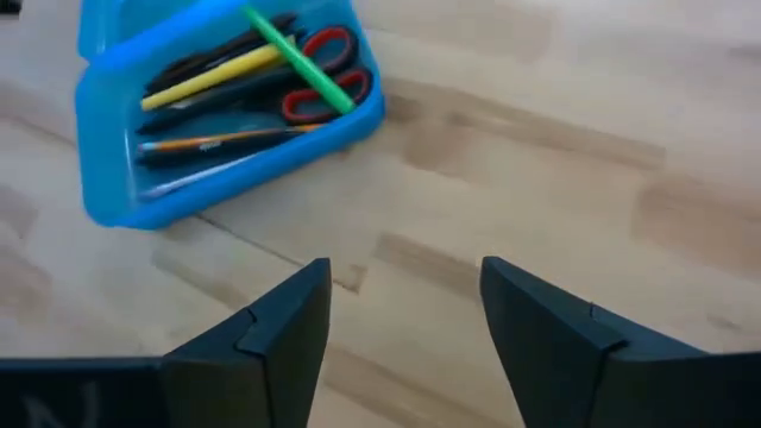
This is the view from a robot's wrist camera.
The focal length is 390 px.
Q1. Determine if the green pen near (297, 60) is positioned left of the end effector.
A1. yes

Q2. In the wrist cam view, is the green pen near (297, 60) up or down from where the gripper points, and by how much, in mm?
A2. up 60 millimetres

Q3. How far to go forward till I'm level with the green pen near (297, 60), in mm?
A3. 184 millimetres

